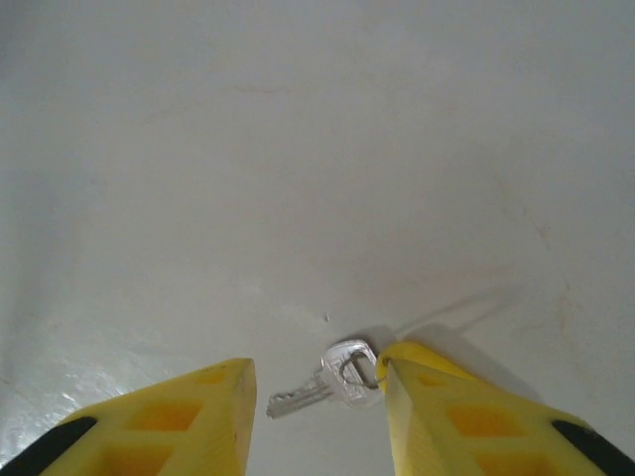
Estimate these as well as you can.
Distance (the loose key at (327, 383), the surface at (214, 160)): 9 cm
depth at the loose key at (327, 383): 14 cm
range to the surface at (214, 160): 15 cm
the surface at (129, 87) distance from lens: 16 cm
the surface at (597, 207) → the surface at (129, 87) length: 17 cm
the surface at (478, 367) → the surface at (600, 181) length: 6 cm
